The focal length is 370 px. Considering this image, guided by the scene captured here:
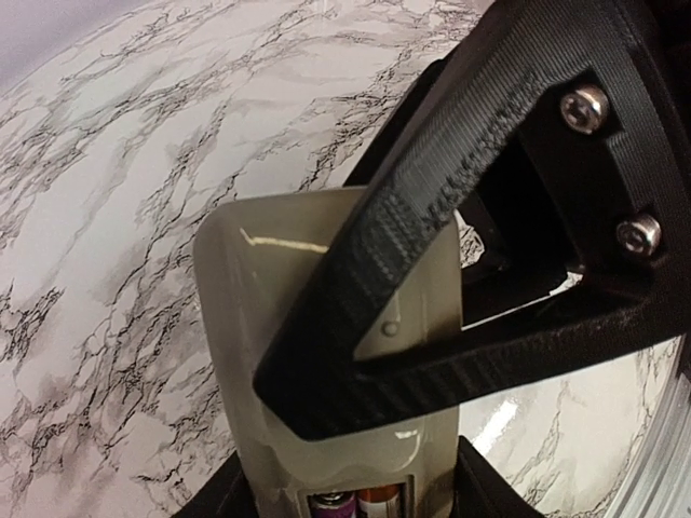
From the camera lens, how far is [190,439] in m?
0.175

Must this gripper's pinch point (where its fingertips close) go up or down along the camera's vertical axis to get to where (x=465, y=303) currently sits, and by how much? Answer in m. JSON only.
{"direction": "up", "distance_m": 0.044}

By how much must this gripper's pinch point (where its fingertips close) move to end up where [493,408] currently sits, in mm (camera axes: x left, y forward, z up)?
(-85, 106, -33)

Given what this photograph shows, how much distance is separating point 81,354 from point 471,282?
0.752 ft

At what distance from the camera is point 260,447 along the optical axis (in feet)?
0.206

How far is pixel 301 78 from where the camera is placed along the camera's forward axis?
29.0 centimetres

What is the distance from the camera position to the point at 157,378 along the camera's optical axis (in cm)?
18.6

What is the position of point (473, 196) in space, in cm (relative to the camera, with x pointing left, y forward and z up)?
(-2.9, 8.3, 1.7)

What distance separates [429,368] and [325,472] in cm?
3.2

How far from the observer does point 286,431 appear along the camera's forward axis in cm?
6.2

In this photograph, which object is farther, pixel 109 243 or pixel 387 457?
pixel 109 243

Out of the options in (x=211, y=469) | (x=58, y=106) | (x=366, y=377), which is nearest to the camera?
(x=366, y=377)

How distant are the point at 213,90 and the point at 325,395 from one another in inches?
12.06

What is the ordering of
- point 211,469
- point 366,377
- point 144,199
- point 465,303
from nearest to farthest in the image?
point 366,377
point 465,303
point 211,469
point 144,199

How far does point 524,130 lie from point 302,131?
0.240 m

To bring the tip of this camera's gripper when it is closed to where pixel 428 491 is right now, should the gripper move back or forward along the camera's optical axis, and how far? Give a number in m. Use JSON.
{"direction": "back", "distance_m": 0.024}

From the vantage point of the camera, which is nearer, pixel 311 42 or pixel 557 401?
pixel 557 401

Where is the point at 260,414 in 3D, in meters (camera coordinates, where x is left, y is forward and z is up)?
(0.017, 0.061, -0.027)

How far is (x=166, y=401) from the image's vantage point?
0.181m

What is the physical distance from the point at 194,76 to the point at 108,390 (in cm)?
27.0

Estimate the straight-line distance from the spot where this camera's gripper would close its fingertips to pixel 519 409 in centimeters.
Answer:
15.4

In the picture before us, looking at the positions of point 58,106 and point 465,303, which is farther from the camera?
point 58,106

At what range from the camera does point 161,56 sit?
0.960ft

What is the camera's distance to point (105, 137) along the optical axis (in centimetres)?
24.8

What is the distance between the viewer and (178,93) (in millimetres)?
272

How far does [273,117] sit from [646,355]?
14.08 inches

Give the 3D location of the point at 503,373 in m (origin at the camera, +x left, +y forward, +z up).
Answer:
(-0.023, 0.051, -0.016)
